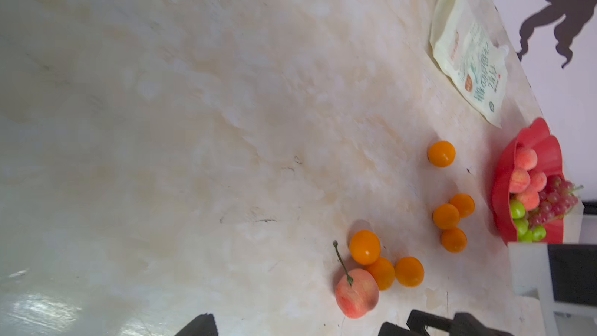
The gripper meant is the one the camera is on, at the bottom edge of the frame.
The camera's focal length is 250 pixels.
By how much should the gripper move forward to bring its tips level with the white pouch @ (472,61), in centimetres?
approximately 37.5 centimetres
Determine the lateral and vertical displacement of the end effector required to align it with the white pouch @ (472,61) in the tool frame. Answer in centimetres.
right 23.1 centimetres, up 7.7 centimetres
